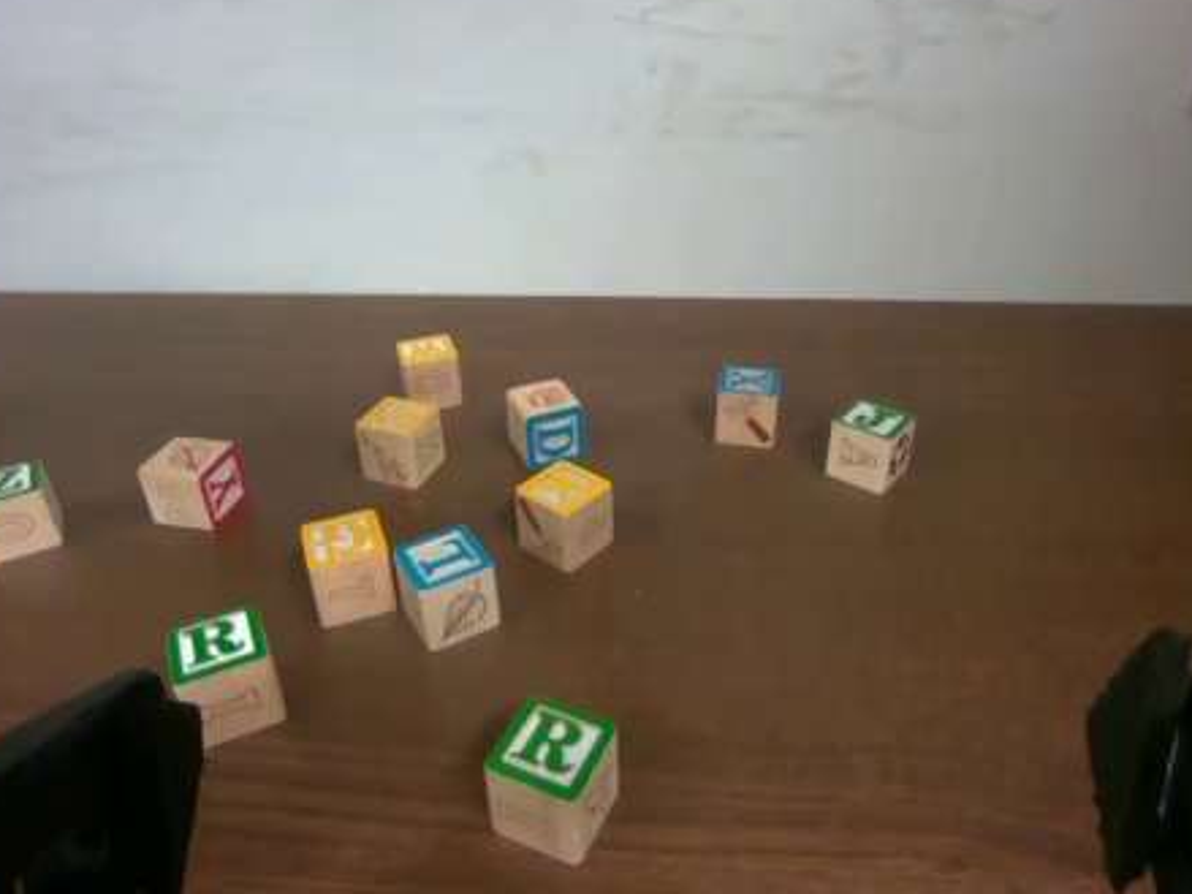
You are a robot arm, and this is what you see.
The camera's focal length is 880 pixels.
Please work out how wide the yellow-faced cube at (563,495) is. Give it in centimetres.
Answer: 3.9 centimetres
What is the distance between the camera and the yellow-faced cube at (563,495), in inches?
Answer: 14.5 inches
